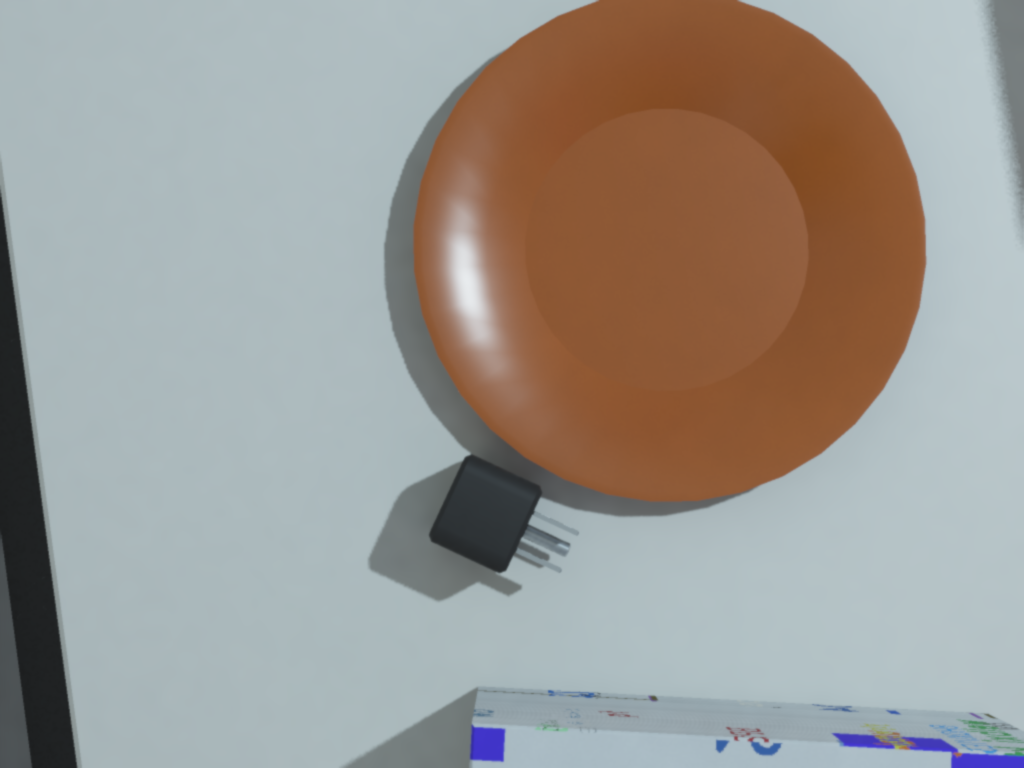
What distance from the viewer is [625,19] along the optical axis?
622mm

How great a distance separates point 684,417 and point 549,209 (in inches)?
3.16

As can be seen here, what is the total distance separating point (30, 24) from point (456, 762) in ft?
0.913

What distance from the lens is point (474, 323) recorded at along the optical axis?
2.035ft

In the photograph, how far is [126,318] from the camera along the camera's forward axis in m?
0.633

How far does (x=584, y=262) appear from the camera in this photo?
630mm

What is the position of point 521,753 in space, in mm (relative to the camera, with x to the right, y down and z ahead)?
(3, 101, 532)

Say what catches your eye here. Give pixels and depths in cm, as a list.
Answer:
- plug (493, 517): 59.4 cm

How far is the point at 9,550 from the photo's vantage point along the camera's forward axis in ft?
5.170

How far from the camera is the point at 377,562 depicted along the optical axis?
62.9cm

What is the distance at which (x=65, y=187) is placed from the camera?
635mm

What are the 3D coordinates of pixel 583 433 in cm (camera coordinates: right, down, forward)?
(2.3, 1.6, 61.9)

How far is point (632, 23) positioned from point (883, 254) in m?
0.109

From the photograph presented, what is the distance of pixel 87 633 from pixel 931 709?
27.4cm

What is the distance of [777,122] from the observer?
0.628 metres
